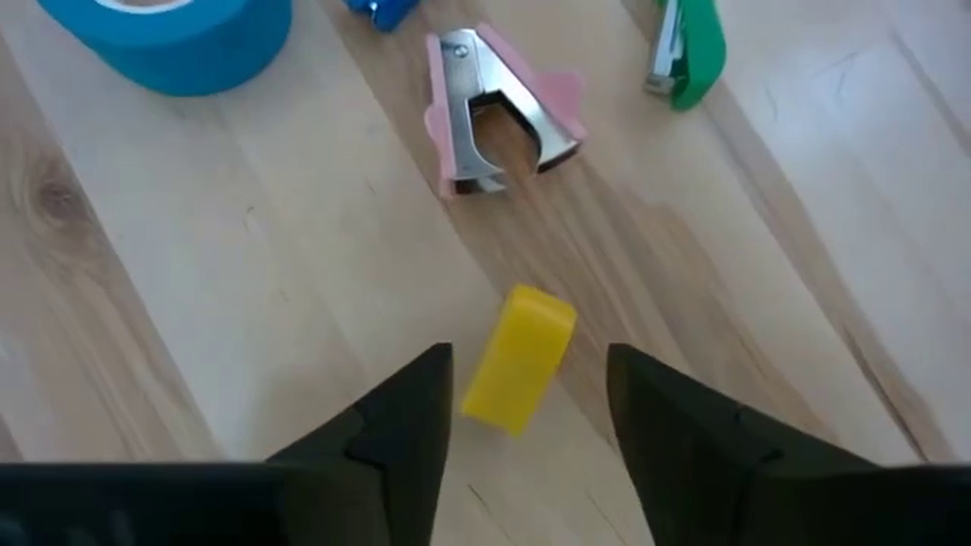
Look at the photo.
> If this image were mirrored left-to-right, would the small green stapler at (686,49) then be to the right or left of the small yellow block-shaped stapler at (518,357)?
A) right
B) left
B) left
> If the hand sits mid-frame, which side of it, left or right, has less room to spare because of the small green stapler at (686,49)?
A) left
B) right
B) right
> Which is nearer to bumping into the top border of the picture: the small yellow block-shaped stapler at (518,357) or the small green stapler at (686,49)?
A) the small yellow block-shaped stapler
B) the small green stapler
B) the small green stapler
